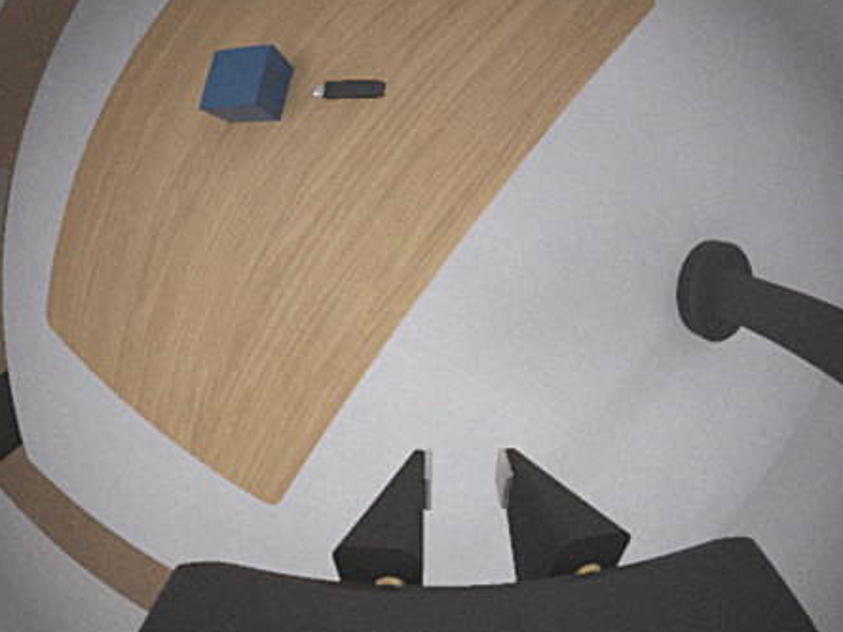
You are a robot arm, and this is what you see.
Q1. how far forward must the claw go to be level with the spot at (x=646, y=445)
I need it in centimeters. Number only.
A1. 16.1

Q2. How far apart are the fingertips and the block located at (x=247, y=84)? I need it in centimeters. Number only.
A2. 23.8

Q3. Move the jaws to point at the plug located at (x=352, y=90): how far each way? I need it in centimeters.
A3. left: 6.4, up: 17.2

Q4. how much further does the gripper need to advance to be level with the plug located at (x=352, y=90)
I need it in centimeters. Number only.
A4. 14.7

